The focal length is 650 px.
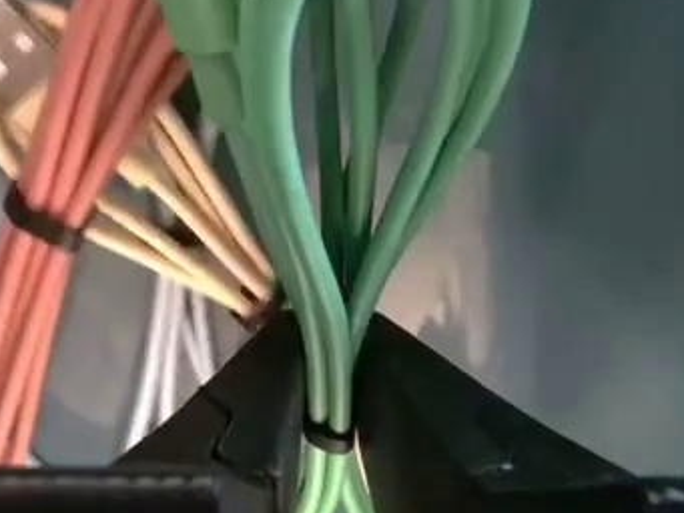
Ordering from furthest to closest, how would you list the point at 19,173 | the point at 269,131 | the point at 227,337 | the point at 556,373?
1. the point at 556,373
2. the point at 227,337
3. the point at 19,173
4. the point at 269,131

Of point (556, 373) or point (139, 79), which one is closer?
point (139, 79)

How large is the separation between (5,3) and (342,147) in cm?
5.8

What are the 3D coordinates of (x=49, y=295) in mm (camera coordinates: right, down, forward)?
(-51, 7, 107)

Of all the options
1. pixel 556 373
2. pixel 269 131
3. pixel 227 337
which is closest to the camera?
pixel 269 131

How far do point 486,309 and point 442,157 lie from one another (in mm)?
72

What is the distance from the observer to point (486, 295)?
0.153m

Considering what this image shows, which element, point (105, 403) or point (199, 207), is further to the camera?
point (105, 403)

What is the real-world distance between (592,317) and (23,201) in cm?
12.9

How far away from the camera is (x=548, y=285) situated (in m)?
0.156

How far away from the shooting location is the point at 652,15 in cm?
12.8

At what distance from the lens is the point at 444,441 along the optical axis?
6.6 centimetres

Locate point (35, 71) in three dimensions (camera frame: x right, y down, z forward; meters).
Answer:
(-0.049, -0.030, 0.098)

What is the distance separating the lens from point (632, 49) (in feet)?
0.428

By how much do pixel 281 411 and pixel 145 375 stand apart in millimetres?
75

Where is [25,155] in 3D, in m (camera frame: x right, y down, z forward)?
(-0.052, -0.016, 0.100)

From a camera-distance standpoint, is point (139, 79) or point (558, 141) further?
point (558, 141)

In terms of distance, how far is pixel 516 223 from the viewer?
14.6cm

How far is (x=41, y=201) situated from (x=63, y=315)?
3.7 cm

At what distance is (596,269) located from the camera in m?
0.157

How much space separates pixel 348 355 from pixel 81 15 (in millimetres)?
63

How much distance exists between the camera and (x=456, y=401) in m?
0.075

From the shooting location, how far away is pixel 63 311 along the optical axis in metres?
0.127
